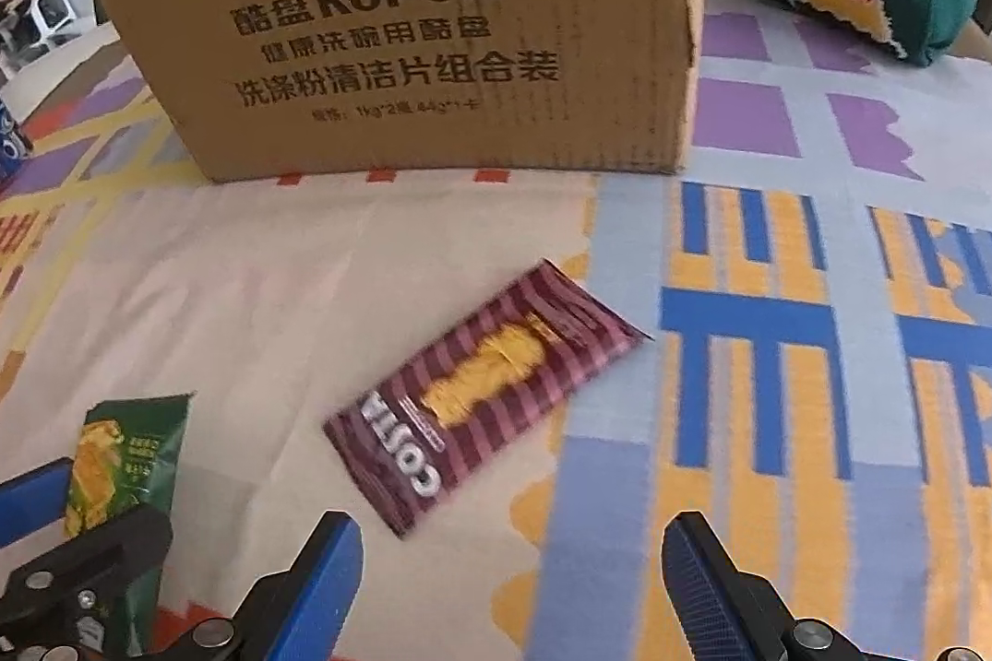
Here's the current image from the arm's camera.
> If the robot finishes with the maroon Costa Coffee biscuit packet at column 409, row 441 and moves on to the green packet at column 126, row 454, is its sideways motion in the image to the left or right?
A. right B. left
B. left
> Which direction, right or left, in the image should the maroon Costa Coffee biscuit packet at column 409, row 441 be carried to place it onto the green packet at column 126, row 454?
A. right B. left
B. left
